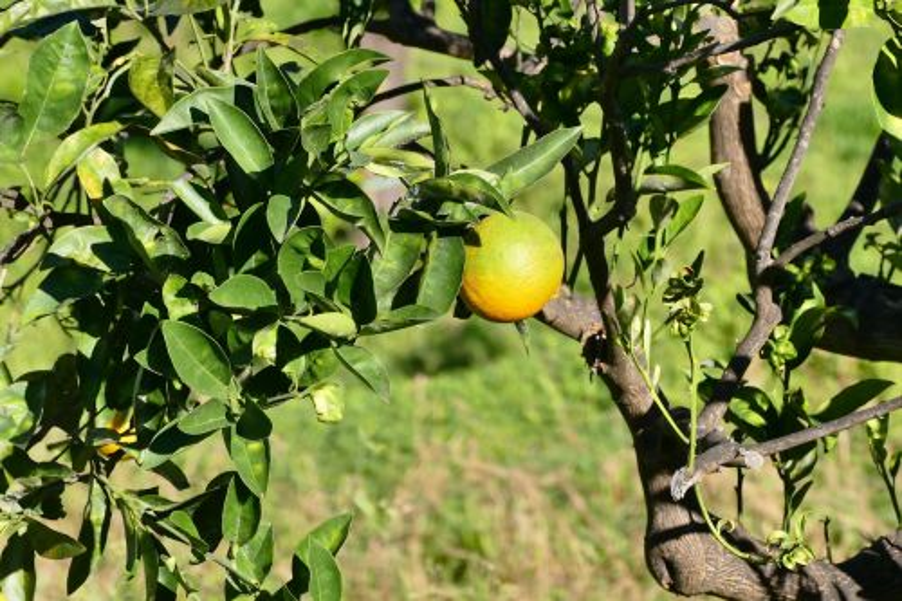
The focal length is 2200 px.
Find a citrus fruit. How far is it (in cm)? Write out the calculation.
Location: (511, 268)
Opposite edges: (489, 318), (533, 215)
Size in pixels = √((533 − 489)² + (318 − 215)²) = 112 px
Real size ≈ 7.5 cm
Distance = focal length × real size / size in pixels = 2200 × 7.5 / 112 = 147.3 cm
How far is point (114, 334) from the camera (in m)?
1.482
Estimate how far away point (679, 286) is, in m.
1.479
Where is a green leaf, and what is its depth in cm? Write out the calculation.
Location: (55, 83)
Opposite edges: (22, 150), (74, 24)
Size in pixels = √((74 − 22)² + (150 − 24)²) = 136 px
Real size ≈ 8.8 cm
Distance = focal length × real size / size in pixels = 2200 × 8.8 / 136 = 142.4 cm
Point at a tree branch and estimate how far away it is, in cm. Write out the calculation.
Location: (798, 152)
Opposite edges: (756, 273), (839, 29)
Size in pixels = √((839 − 756)² + (273 − 29)²) = 258 px
Real size ≈ 17.9 cm
Distance = focal length × real size / size in pixels = 2200 × 17.9 / 258 = 152.6 cm
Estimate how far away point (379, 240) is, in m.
1.375
